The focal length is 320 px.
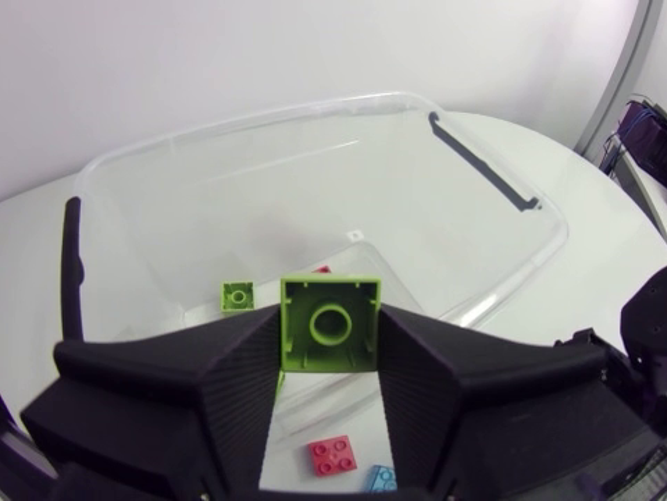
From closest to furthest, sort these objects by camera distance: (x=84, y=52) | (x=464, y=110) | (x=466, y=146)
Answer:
(x=466, y=146), (x=84, y=52), (x=464, y=110)

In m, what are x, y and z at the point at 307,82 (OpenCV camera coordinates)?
(-0.043, -0.282, 0.478)

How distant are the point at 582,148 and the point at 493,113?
0.951ft

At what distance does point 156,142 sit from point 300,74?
1.214ft

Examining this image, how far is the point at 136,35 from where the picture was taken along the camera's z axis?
29.1cm

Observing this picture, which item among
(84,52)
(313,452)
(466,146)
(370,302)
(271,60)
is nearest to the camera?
(370,302)

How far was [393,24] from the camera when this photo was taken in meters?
0.437

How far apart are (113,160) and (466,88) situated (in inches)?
28.37

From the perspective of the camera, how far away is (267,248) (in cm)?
28.9

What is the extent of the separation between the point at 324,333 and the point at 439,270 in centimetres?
28.9

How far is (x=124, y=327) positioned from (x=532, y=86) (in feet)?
3.357

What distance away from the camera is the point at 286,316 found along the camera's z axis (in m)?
0.098

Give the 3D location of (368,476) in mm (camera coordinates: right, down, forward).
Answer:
(30, 193, 217)

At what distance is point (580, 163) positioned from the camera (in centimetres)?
60.8

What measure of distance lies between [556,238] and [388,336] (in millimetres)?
143

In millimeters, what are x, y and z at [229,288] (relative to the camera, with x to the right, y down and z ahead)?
(-98, 37, 288)

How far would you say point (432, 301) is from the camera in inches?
13.06

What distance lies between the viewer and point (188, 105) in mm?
417

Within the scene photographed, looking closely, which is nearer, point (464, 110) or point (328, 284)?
point (328, 284)

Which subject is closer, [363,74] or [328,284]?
[328,284]

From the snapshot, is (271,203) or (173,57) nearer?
(271,203)

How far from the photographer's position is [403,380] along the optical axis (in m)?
0.071

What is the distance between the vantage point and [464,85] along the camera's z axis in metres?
0.610
